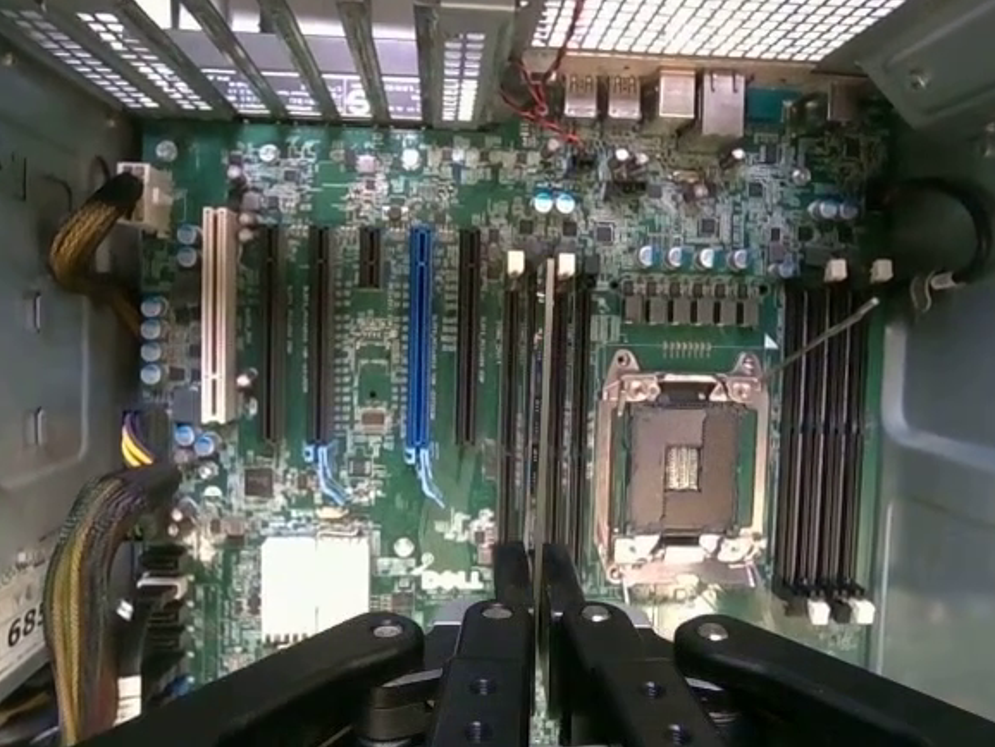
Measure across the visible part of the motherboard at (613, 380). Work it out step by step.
Physical size ≈ 32.1 cm
Edge pixels: (141, 396), (879, 372)
Apparent size = √((879 - 141)² + (396 - 372)²) = 738 px
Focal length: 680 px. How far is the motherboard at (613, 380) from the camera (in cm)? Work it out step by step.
Distance from the camera = focal length × physical size / apparent size = 680 × 32.1 / 738 = 29.6 cm
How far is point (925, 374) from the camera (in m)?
0.281
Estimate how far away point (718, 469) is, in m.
0.296
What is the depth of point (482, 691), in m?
0.086
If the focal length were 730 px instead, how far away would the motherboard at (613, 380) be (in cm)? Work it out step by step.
Distance from the camera = focal length × physical size / apparent size = 730 × 32.1 / 738 = 31.8 cm
